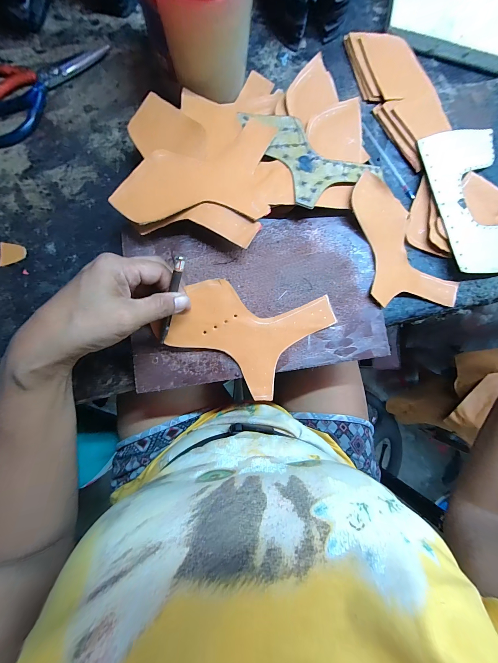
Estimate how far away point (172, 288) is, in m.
0.234
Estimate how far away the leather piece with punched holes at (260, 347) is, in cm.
27.1
